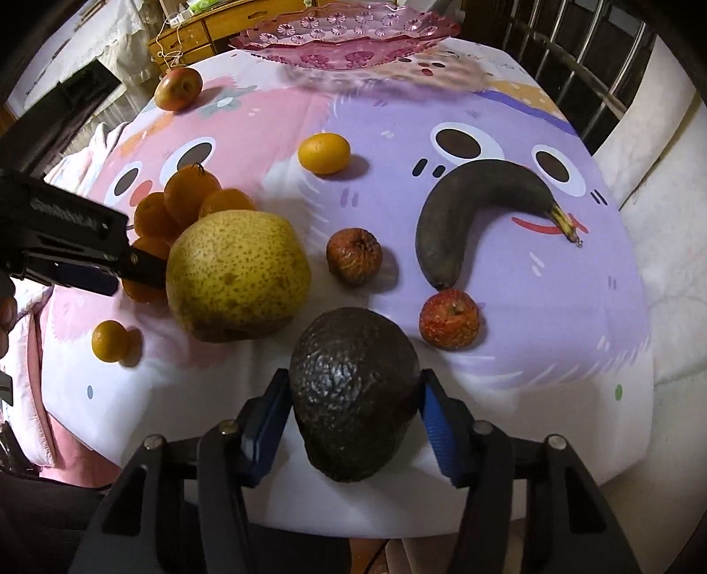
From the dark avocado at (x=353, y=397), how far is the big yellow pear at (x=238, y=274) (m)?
0.062 metres.
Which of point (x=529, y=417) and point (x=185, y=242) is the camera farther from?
Point (x=529, y=417).
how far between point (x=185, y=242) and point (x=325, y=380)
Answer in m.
0.083 metres.
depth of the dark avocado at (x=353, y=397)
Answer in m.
0.090 metres.
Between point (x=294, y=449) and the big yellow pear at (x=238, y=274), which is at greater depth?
Point (x=294, y=449).
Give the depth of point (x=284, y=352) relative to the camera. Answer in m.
0.149 metres.
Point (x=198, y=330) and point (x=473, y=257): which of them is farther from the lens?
Point (x=473, y=257).
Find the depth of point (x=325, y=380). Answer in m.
0.094 metres.
